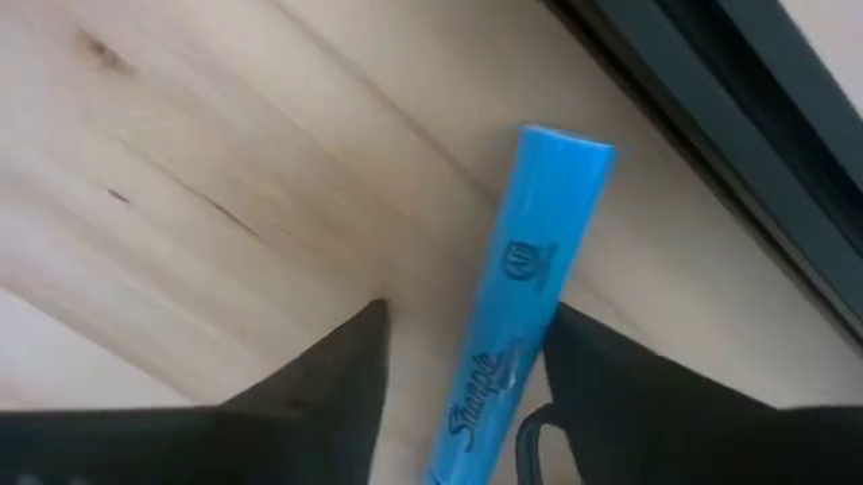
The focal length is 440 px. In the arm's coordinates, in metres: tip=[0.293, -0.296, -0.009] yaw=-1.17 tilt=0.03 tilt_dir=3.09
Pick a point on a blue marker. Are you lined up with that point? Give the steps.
Blue marker: pixel (523, 291)
Spot straight below the gripper: (469, 319)
Gap right in the image: about 0.009 m
Gap up in the image: about 0.018 m
Image right, in the arm's axes = (cos(yaw), sin(yaw)) = (cos(-1.17), sin(-1.17)) = (0.390, -0.921)
Image up, in the arm's axes = (-sin(yaw), cos(yaw)) = (0.921, 0.390)
Move = gap right * image right + gap up * image up = 0.009 * (0.390, -0.921) + 0.018 * (0.921, 0.390) = (0.020, -0.001) m
Goal = tip + move = (0.293, -0.296) + (0.020, -0.001) = (0.313, -0.297) m
Length of the move = sqrt(0.020^2 + (-0.001)^2) = 0.02002 m
Lined up (within 0.02 m)? 0.02002 >= 0.02, so no
